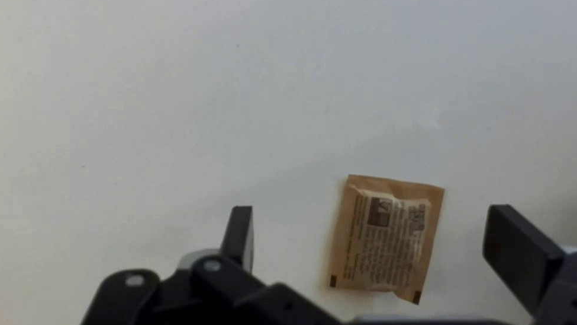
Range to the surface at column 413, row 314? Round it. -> Around 24 cm.
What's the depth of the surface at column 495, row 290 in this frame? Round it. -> Approximately 24 cm.
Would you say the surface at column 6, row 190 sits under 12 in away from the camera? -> yes
